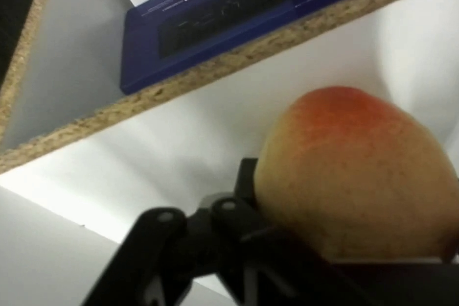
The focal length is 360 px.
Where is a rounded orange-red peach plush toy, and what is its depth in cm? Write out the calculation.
Position in the image: (355, 153)
Edge pixels: (254, 174), (456, 174)
Span in pixels = 456 - 254 = 202 px
True span ≈ 7.0 cm
Depth = focal length × true span / span in pixels = 360 × 7.0 / 202 = 12.5 cm
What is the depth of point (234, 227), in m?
0.10
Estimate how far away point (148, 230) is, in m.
0.10
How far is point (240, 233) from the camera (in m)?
0.10
